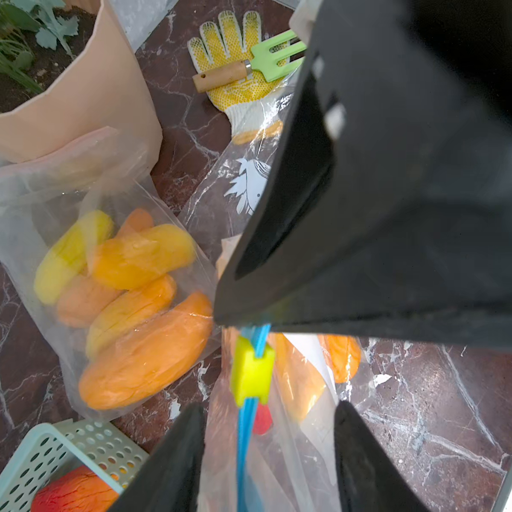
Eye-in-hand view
The answer for where the flower pot at pixel (97, 94) is vertically in the image relative to the mint-green basket at pixel (94, 440) is up.
To come in line with the gripper, the mint-green basket at pixel (94, 440) has to travel across the image to the right.
To bring the flower pot at pixel (97, 94) to the horizontal middle of the image, push it to the right.
